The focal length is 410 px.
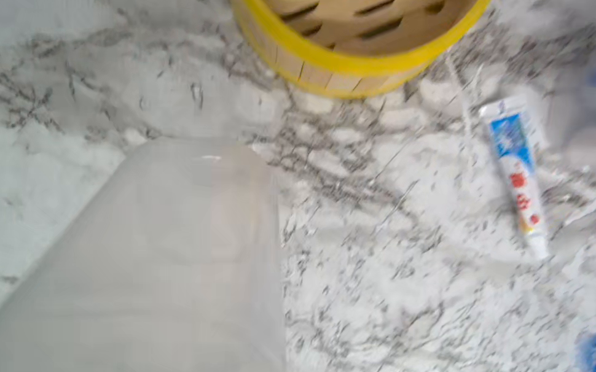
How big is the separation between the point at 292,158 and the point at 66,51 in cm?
16.2

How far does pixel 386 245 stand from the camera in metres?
0.287

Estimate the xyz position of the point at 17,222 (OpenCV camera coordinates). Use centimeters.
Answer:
(-18.6, 2.3, 26.5)

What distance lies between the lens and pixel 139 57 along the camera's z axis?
0.272 m

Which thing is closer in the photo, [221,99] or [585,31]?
[221,99]

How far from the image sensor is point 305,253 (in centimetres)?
28.2

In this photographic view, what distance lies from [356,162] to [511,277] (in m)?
0.134

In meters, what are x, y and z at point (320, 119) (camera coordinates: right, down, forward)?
(0.015, -0.041, 0.283)

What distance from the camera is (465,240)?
29.1cm

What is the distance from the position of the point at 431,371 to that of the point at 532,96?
194mm

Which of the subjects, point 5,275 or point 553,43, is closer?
point 5,275

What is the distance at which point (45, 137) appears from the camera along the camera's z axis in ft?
0.876

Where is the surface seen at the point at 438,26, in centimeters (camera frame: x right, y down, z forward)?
(8.5, -9.0, 25.9)

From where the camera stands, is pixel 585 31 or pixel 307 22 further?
pixel 585 31

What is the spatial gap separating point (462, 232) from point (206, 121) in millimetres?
190

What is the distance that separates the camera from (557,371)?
0.299 metres

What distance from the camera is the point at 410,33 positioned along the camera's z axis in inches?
10.36

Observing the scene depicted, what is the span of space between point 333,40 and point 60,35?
0.177 metres

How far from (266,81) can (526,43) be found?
181 mm

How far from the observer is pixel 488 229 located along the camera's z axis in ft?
0.960

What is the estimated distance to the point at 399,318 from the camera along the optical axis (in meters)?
0.288
